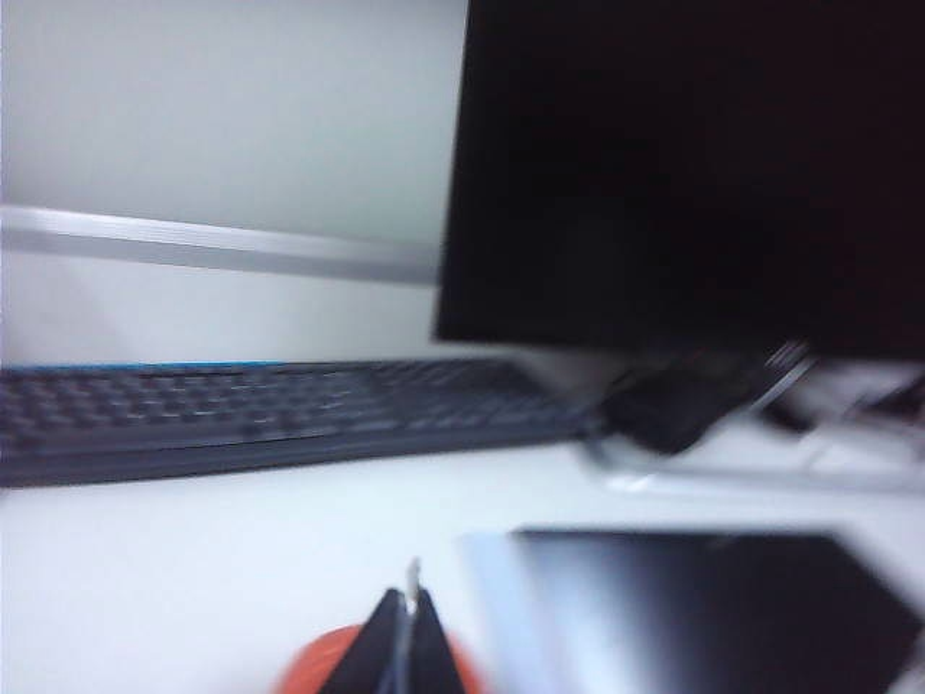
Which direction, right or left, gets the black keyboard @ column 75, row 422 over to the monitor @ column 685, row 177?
Right
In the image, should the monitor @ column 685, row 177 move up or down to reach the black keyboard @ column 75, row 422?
Down
